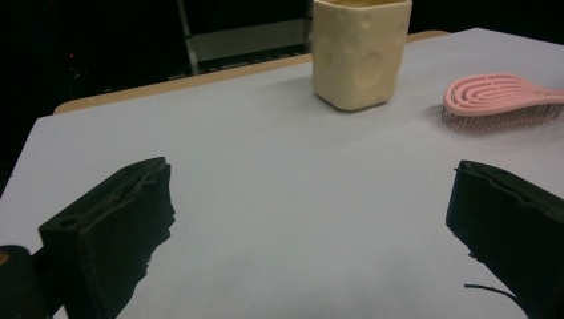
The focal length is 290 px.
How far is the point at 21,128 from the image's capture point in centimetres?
116.1

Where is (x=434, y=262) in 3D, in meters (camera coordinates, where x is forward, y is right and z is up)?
(0.179, 0.095, -0.064)

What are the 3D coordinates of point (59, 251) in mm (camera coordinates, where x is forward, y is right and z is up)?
(57, -45, -18)

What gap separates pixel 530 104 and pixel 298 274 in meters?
0.291

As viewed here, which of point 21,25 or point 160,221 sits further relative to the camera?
point 21,25

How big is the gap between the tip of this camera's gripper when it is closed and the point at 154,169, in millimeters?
56

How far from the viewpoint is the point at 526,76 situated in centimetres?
40.1

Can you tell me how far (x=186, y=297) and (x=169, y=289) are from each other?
0.013 metres

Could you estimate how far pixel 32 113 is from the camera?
1152mm

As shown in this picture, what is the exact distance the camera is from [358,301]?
0.162 meters

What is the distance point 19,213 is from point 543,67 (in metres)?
0.651

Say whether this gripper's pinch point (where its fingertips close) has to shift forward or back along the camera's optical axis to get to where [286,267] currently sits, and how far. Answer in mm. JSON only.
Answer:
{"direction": "forward", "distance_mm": 68}

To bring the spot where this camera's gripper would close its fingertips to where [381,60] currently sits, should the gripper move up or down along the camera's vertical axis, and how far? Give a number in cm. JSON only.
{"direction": "up", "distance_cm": 11.3}

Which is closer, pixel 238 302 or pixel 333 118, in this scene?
pixel 238 302

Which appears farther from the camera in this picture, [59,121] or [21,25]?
[21,25]

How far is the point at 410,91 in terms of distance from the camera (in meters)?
0.378

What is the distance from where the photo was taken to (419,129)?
303 millimetres

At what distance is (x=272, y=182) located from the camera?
0.245 metres

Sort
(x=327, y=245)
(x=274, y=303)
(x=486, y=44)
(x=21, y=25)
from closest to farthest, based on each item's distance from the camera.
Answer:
(x=274, y=303), (x=327, y=245), (x=486, y=44), (x=21, y=25)

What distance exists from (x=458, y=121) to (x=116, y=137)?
0.373 m

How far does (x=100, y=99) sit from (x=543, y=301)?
53.3cm

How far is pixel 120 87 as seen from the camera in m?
1.600

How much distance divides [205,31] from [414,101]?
5.122 feet

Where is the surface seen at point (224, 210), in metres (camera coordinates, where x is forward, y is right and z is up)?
(0.222, -0.044, -0.039)

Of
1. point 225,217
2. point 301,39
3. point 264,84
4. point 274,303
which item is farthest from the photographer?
point 301,39

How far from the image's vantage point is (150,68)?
1.582 m

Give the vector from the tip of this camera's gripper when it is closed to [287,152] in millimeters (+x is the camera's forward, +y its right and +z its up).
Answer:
(166, -4, 15)
